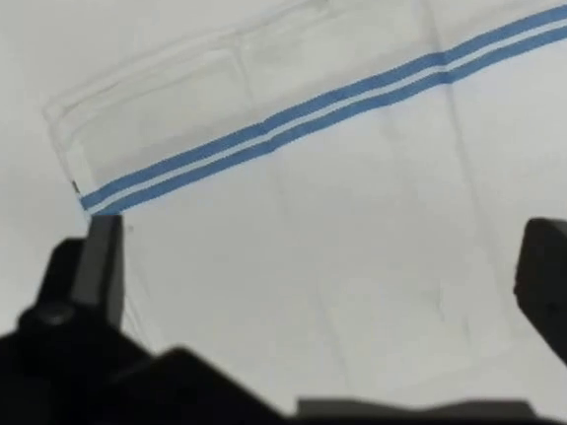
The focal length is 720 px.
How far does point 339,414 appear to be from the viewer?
4.11 inches

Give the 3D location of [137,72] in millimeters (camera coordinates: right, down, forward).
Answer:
(-98, -95, 476)

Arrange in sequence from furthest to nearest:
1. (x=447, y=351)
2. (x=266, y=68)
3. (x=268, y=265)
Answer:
1. (x=447, y=351)
2. (x=268, y=265)
3. (x=266, y=68)

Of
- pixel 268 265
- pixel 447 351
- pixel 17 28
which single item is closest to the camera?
pixel 17 28

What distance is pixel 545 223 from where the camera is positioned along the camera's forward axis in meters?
0.163

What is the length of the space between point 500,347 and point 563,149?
0.568 feet

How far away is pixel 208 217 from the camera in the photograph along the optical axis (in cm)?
52.8

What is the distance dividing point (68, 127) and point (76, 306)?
1.277ft

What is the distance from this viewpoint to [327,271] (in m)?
0.568

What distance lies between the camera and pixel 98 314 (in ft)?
0.384

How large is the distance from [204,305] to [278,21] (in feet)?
0.723

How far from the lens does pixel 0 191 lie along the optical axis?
0.488m

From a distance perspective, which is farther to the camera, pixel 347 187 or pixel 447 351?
pixel 447 351

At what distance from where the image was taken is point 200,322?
22.16 inches

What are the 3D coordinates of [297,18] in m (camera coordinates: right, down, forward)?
(0.009, -0.132, 0.488)

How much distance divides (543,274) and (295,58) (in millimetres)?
360

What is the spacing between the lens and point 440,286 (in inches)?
23.51

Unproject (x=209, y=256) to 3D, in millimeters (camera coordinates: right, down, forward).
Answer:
(-56, 33, 542)

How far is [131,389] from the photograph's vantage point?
92 millimetres

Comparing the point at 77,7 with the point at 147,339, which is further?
the point at 147,339

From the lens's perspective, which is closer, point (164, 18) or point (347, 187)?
point (164, 18)

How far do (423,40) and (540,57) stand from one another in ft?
0.294
